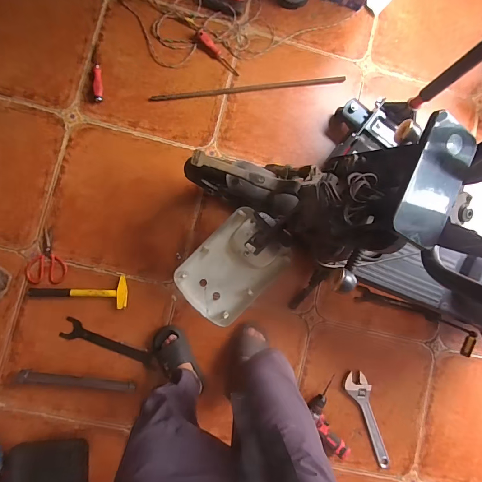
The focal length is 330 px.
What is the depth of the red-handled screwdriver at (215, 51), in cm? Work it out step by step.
Opposite edges: (201, 29), (235, 76)
Actual size across the view ~ 20.8 cm
Size in pixels = sqrt((235 - 201)**2 + (76 - 29)**2) = 58 px
Distance = focal length * actual size / size in pixels = 330 * 20.8 / 58 = 118.3 cm
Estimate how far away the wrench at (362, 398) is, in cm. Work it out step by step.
Opposite edges: (347, 373), (389, 466)
Actual size across the view ~ 37.2 cm
Size in pixels = sqrt((389 - 347)**2 + (466 - 373)**2) = 102 px
Distance = focal length * actual size / size in pixels = 330 * 37.2 / 102 = 120.4 cm
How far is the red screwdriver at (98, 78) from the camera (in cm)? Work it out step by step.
Opposite edges: (97, 46), (97, 102)
Actual size across the view ~ 19.1 cm
Size in pixels = 102 - 46 = 56 px
Distance = focal length * actual size / size in pixels = 330 * 19.1 / 56 = 112.6 cm
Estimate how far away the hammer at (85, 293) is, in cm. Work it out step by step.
Opposite edges: (27, 292), (128, 292)
Actual size across the view ~ 34.4 cm
Size in pixels = 128 - 27 = 101 px
Distance = focal length * actual size / size in pixels = 330 * 34.4 / 101 = 112.4 cm
